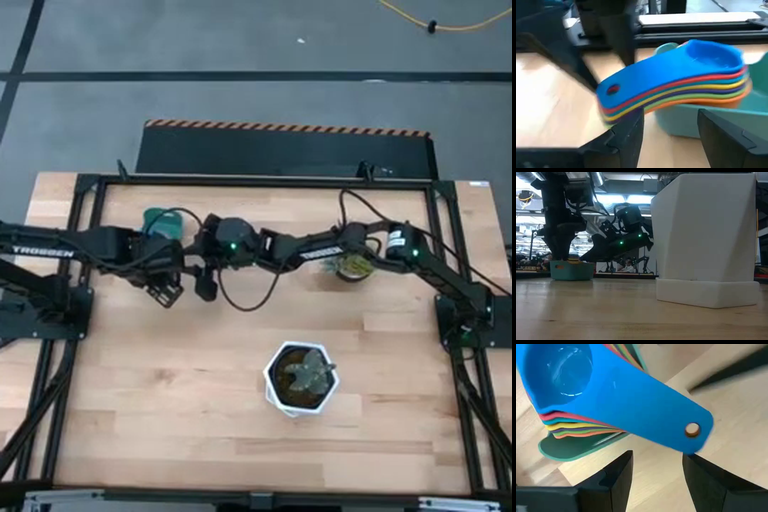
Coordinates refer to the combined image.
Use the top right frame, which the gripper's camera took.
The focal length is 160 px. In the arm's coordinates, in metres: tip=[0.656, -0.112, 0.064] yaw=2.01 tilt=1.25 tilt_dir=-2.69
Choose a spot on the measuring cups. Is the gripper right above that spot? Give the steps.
Measuring cups: at (697, 80)
Spot straight below the gripper: (669, 163)
Gap right in the picture: about 0.019 m
Gap up in the picture: about 0.022 m
Picture right, in the arm's axes = (cos(yaw), sin(yaw)) = (cos(2.01), sin(2.01)) = (-0.425, 0.905)
Picture up, in the arm's axes = (-sin(yaw), cos(yaw)) = (-0.905, -0.425)
Move = gap right * picture right + gap up * picture up = 0.019 * (-0.425, 0.905) + 0.022 * (-0.905, -0.425) = (-0.028, 0.008) m
Target = tip + move = (0.656, -0.112) + (-0.028, 0.008) = (0.628, -0.104) m
Distance to move = sqrt((-0.028)^2 + 0.008^2) = 0.029 m
Lined up (within 0.02 m)? 0.029 >= 0.02, so no
